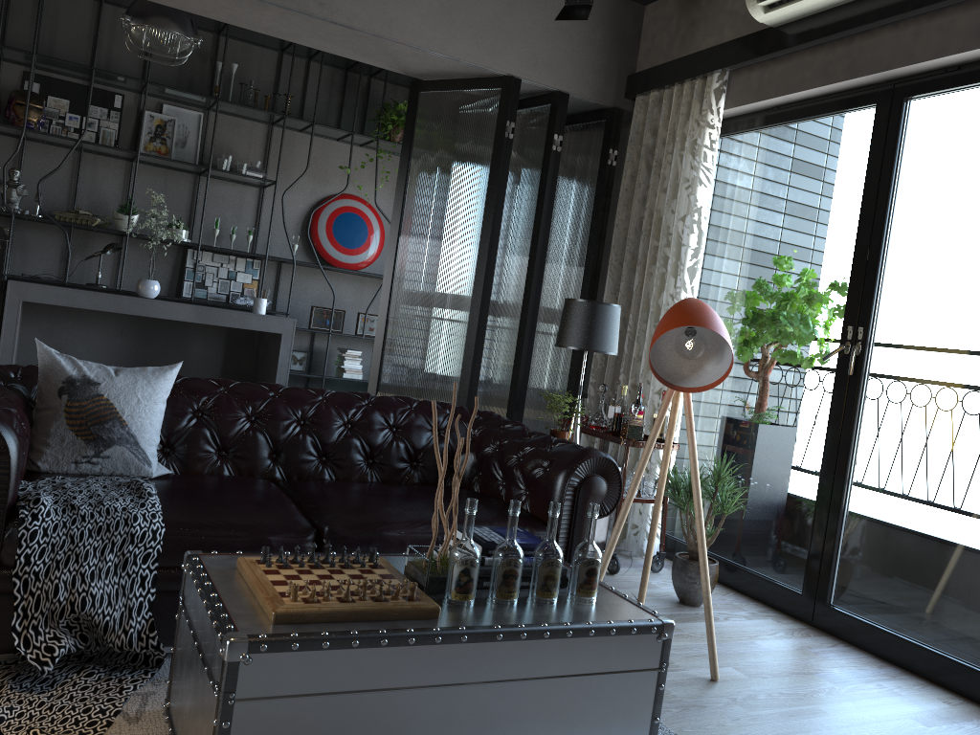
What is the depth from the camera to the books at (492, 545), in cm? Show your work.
Opposite edges: (473, 534), (539, 541)
Real size across the view ≈ 20.5 cm
Apparent size = √((539 − 473)² + (541 − 534)²) = 66 px
Focal length ≈ 850 px
Distance = focal length × real size ÷ apparent size = 850 × 20.5 ÷ 66 = 264.0 cm
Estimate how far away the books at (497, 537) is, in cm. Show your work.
Opposite edges: (473, 537), (542, 541)
Real size across the view ≈ 21.5 cm
Apparent size = √((542 − 473)² + (541 − 537)²) = 69 px
Distance = focal length × real size ÷ apparent size = 850 × 21.5 ÷ 69 = 264.9 cm
